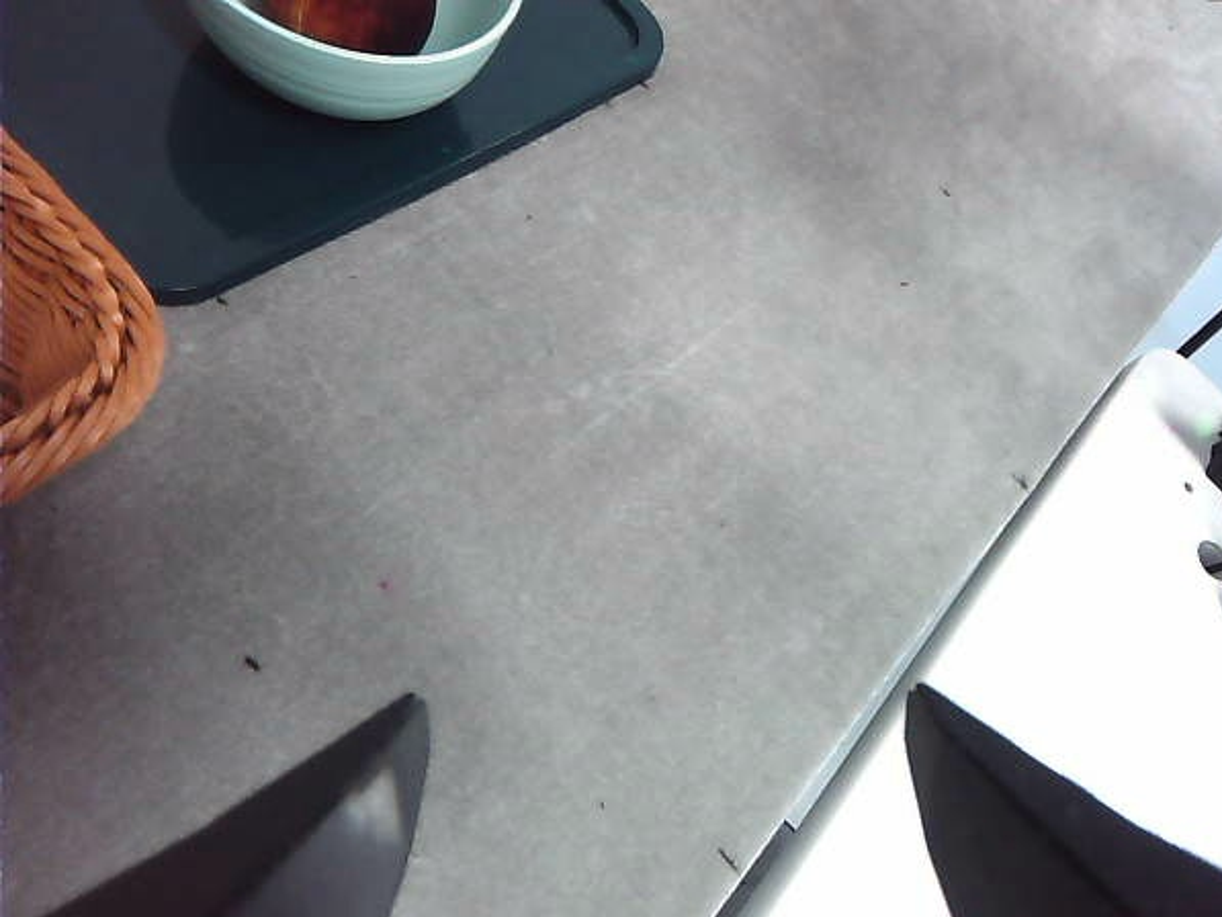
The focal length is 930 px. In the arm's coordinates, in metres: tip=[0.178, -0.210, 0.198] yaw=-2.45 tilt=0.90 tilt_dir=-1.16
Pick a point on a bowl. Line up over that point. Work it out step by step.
Bowl: pixel (342, 82)
Spot straight below the gripper: (470, 871)
Offset right in the image ≈ -0.075 m
Offset up in the image ≈ 0.234 m
Image right, in the arm's axes = (cos(yaw), sin(yaw)) = (cos(-2.45), sin(-2.45)) = (-0.770, -0.638)
Image up, in the arm's axes = (-sin(yaw), cos(yaw)) = (0.638, -0.770)
Move = offset right × image right + offset up × image up = -0.075 × (-0.770, -0.638) + 0.234 × (0.638, -0.770) = (0.207, -0.132) m
Target = tip + move = (0.178, -0.210) + (0.207, -0.132) = (0.385, -0.342) m
Distance to move = √(0.207² + (-0.132)²) = 0.246 m
Lined up before the move (within 0.02 m)? 0.246 ≥ 0.02, so no
